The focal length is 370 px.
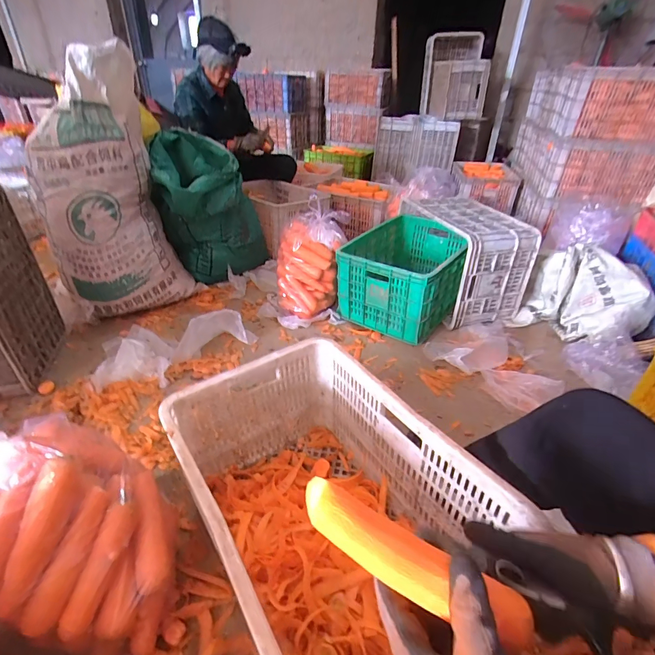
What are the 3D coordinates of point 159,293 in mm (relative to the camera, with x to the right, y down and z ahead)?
(-607, -124, 1353)

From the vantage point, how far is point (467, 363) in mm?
1056

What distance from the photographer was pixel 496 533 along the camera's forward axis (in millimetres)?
336

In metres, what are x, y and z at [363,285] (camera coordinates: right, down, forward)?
(0.119, -0.138, 1.229)

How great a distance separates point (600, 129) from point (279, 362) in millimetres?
1762

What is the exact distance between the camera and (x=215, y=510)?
48.8 cm

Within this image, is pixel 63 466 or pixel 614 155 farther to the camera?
pixel 614 155

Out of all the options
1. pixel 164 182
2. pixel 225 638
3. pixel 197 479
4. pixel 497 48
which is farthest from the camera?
pixel 497 48

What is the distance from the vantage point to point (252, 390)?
0.750 m

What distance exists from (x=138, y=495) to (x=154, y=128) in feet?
4.776

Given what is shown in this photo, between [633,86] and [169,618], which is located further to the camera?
[633,86]

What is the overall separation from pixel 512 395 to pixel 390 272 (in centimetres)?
48.5

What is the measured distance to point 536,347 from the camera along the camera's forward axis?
1220mm

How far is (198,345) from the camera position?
3.808ft

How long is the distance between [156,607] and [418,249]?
1395 mm

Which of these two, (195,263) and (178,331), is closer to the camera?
(178,331)

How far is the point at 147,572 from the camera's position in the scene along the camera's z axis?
1.859 feet

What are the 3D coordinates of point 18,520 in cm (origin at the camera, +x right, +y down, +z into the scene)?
(-41.5, 26.0, 50.3)

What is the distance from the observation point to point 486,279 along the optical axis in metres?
1.230

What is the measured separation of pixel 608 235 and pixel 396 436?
1.179 metres

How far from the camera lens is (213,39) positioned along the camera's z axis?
1718mm

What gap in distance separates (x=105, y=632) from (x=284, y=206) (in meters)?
1.492

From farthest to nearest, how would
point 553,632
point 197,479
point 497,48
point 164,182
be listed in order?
point 497,48 > point 164,182 > point 197,479 > point 553,632
